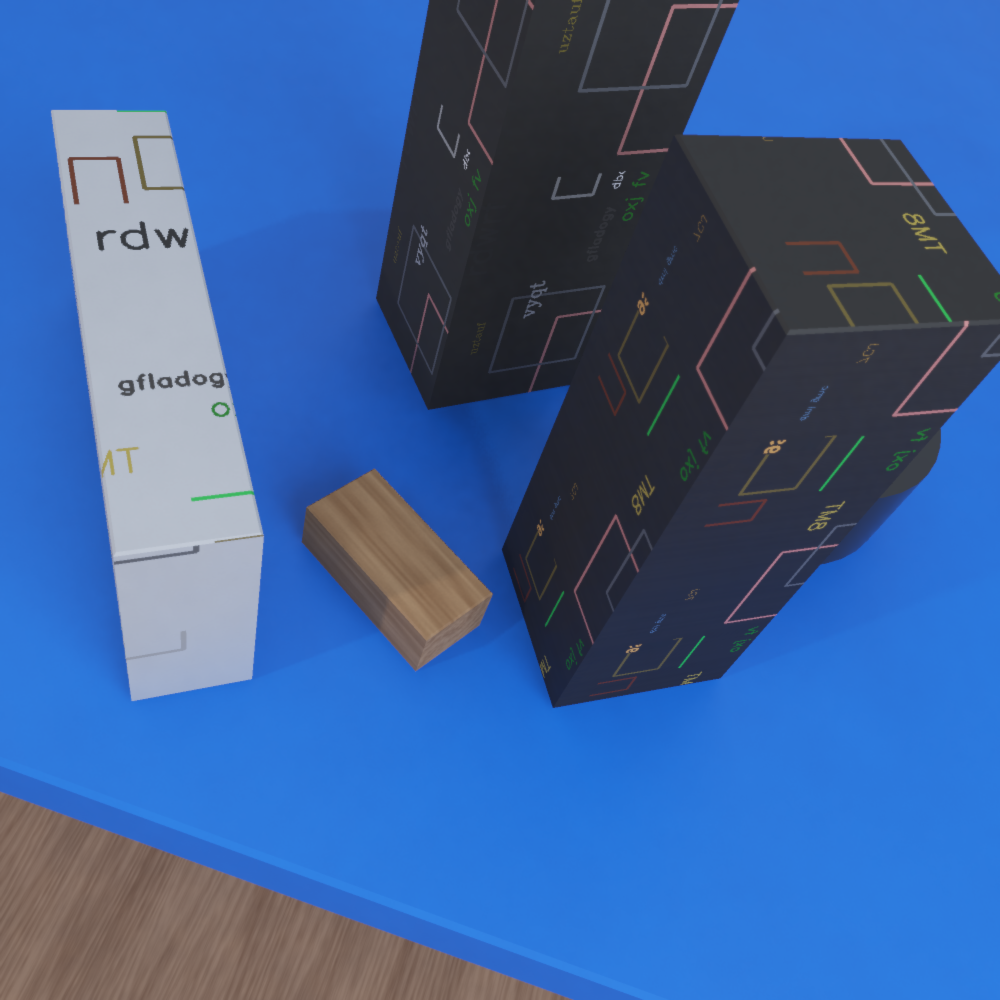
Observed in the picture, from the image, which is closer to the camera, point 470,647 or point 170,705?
point 170,705

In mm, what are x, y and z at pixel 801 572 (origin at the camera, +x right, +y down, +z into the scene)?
(95, 23, 330)

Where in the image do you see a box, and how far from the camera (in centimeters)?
[159, 407], 29.8 centimeters

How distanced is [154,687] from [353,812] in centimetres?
7.5

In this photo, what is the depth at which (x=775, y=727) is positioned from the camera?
38.7 cm

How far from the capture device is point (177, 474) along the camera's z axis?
286 millimetres

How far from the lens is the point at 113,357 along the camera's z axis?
305 millimetres

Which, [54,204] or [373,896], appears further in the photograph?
[54,204]

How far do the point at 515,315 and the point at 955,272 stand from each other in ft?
0.63

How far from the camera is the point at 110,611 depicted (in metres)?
0.35

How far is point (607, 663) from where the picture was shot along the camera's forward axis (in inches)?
13.73

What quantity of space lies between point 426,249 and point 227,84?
0.677ft

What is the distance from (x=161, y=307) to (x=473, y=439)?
15.1 centimetres

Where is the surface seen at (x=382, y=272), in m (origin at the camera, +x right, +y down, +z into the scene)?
(-0.051, -0.098, 0.454)

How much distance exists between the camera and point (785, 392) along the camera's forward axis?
240 mm

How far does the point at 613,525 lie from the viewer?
30.9 cm

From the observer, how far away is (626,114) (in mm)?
345
